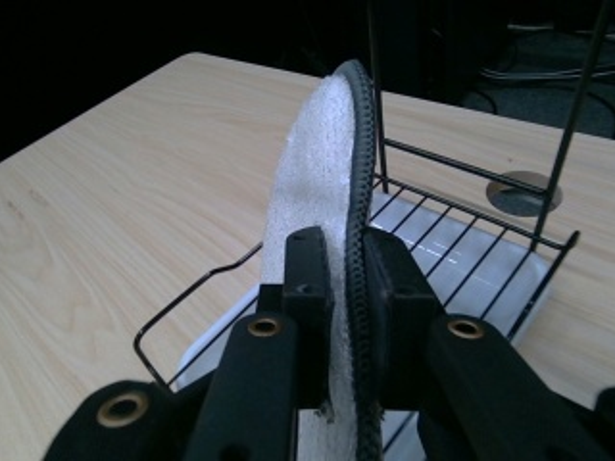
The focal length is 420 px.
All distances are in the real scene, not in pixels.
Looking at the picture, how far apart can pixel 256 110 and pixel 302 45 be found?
0.983 metres

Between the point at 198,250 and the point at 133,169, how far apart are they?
163mm

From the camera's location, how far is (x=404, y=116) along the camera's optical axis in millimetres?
390

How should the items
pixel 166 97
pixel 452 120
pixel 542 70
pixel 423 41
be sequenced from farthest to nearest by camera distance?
1. pixel 542 70
2. pixel 423 41
3. pixel 166 97
4. pixel 452 120

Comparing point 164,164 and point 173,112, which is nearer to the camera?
point 164,164

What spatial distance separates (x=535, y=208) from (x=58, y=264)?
0.378 metres

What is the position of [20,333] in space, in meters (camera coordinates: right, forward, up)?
(-0.217, 0.309, -0.078)

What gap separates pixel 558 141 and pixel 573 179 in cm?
4.5

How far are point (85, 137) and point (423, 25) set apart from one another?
3.300 ft

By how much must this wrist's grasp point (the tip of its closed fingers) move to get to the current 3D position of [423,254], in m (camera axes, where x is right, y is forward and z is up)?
(0.064, 0.142, -0.008)

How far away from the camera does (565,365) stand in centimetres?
21.3

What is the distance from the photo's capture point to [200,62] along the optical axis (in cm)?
59.4

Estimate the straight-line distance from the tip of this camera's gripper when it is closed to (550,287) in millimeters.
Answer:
184

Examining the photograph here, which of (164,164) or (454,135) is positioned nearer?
(454,135)

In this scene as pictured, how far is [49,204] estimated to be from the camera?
0.423m

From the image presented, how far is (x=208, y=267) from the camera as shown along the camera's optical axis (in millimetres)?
314

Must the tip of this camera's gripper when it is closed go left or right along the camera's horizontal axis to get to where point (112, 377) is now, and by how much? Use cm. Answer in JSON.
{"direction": "left", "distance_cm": 13.3}

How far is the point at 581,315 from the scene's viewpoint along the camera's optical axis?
0.750ft

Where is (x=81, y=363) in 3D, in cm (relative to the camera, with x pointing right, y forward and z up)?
(-15.3, 27.8, -9.0)

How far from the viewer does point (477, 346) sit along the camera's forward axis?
6.4 centimetres

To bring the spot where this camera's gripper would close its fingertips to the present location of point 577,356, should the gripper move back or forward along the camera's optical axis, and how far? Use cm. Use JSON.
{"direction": "forward", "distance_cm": 10.3}

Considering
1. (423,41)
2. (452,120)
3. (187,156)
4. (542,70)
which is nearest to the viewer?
(452,120)

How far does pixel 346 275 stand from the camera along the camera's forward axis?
0.092 meters

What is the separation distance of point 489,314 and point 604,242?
10.2 cm

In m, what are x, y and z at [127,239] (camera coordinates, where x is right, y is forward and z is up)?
(-0.155, 0.357, -0.007)

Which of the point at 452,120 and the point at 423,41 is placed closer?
the point at 452,120

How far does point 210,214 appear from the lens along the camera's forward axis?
1.165ft
